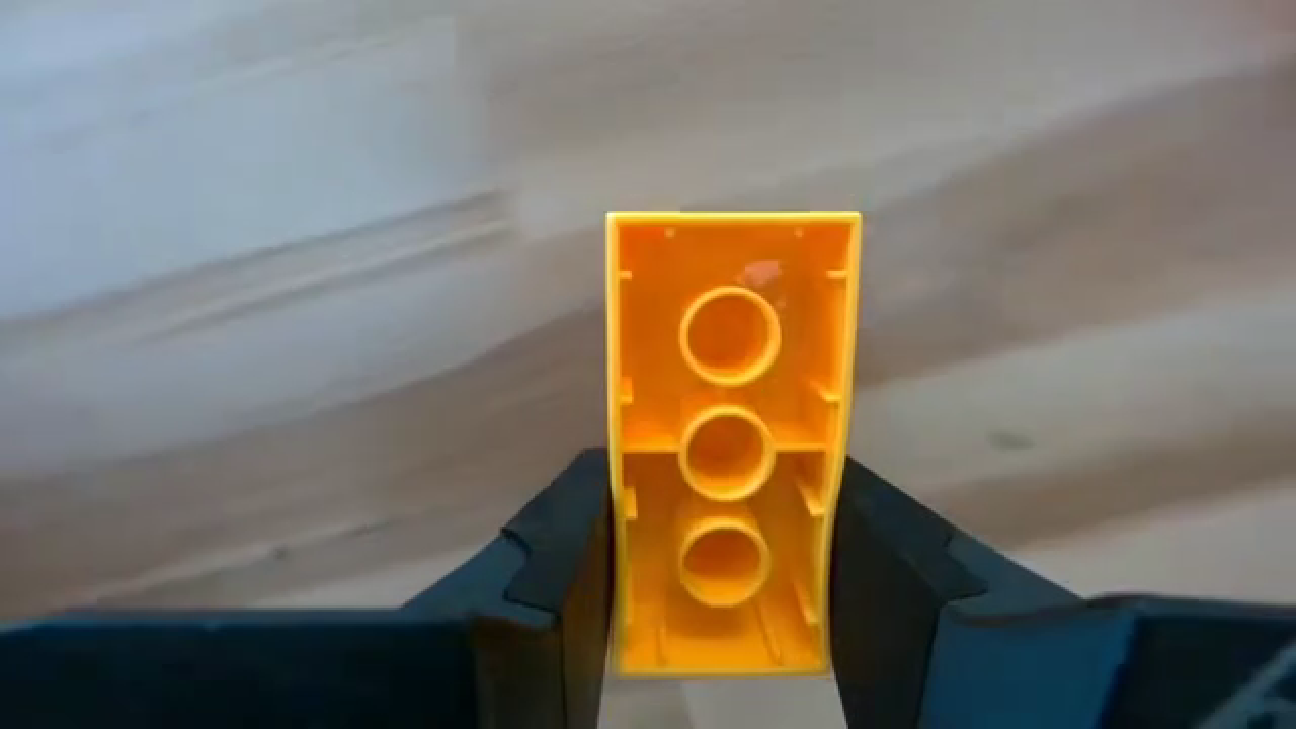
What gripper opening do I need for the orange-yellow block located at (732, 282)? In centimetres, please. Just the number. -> 3.1
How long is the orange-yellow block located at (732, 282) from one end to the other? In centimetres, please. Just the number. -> 6.3
